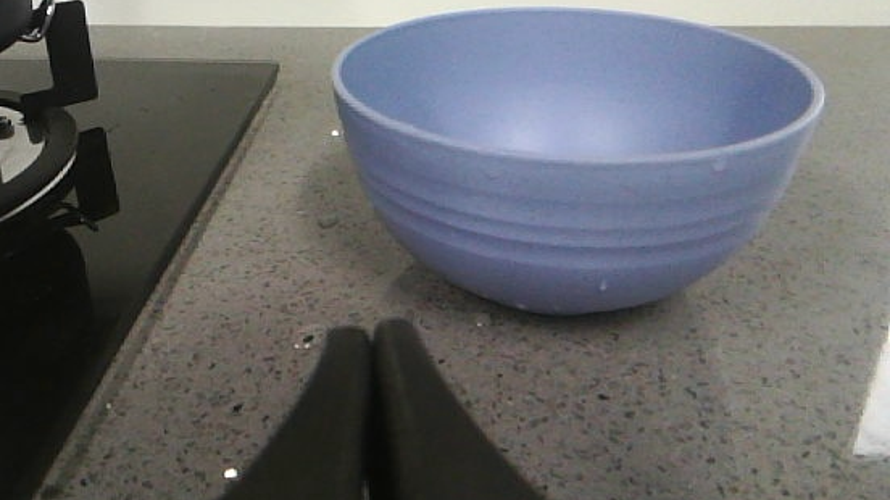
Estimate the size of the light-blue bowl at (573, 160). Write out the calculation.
True span ≈ 12.0 cm
Opposite edges: (355, 161), (795, 161)
Apparent span = 795 − 355 = 440 px
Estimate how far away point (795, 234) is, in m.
0.303
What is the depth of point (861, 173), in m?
0.349
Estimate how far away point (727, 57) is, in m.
0.277
